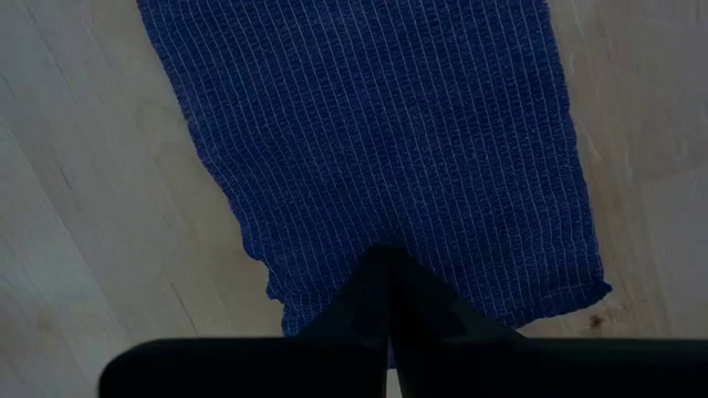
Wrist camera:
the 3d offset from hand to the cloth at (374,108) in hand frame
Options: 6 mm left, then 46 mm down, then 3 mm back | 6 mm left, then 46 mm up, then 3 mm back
6 mm left, then 46 mm up, then 3 mm back
